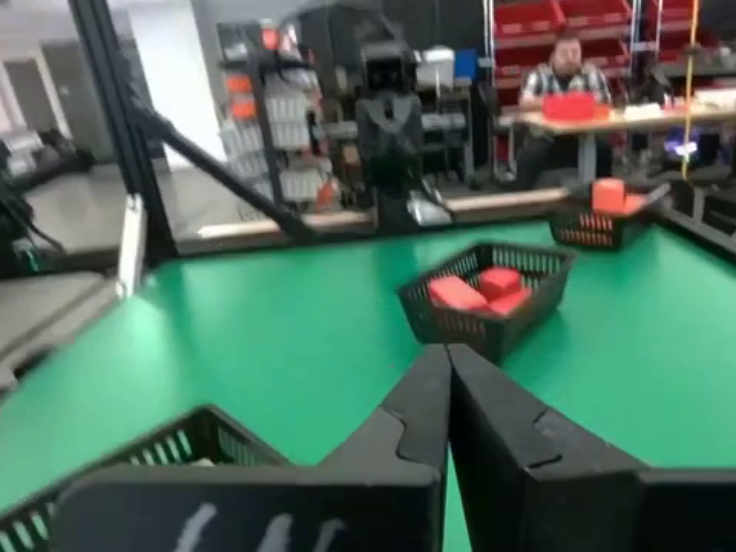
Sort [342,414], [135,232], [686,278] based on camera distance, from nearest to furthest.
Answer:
[342,414] < [686,278] < [135,232]

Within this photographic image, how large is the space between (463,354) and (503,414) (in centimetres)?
2.7

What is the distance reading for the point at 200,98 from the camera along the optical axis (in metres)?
4.69

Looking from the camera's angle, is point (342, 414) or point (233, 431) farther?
point (342, 414)

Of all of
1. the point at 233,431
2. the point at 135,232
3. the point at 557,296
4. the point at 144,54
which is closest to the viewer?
the point at 233,431

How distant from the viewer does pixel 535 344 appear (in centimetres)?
42.2

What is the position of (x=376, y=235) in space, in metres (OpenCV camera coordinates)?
(0.014, -0.061, 0.746)

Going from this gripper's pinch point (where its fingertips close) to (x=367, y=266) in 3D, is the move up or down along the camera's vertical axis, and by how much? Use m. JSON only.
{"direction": "up", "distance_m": 0.032}

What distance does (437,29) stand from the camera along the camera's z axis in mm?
4381

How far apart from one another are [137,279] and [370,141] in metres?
0.38

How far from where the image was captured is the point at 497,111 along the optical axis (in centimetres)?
431.6

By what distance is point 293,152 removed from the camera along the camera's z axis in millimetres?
2976

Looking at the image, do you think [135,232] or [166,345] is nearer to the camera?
[166,345]

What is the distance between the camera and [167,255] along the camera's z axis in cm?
76.9

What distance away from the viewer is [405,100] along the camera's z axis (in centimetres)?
55.0

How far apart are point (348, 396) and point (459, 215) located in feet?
1.46

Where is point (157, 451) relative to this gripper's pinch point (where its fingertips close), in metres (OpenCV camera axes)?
(-0.138, 0.082, 0.184)

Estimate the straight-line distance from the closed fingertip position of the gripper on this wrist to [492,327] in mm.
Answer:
280

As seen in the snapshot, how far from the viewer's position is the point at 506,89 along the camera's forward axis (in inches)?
172.91

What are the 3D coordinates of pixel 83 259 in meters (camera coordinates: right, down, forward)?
(-0.441, -0.025, 0.792)

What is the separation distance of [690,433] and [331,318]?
13.08 inches

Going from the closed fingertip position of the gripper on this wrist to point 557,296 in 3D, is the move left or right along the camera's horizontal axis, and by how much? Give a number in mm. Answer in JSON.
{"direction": "right", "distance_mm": 162}

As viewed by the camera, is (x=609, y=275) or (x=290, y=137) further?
(x=290, y=137)

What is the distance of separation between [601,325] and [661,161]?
310.4 centimetres

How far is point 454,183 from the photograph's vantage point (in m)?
4.72

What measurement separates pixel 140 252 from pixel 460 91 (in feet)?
13.35

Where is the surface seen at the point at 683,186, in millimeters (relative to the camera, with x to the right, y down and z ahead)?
(467, -133, 703)
